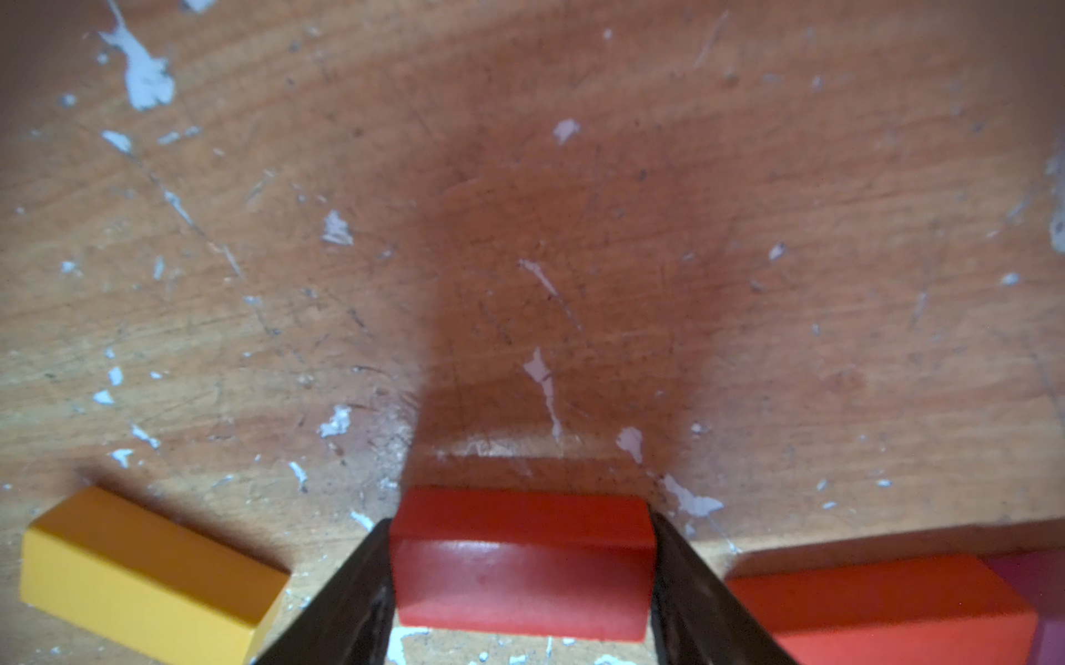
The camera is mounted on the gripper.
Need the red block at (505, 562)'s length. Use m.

At its longest, the red block at (505, 562) measures roughly 0.059 m.

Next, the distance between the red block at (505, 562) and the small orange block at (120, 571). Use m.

Going straight from the red block at (505, 562) to the small orange block at (120, 571) covers 0.100 m.

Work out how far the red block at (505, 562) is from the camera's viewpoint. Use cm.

In camera coordinates, the red block at (505, 562) has a depth of 8.3 cm.

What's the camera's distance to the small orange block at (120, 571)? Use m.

In this image, the depth of the small orange block at (120, 571) is roughly 0.095 m.

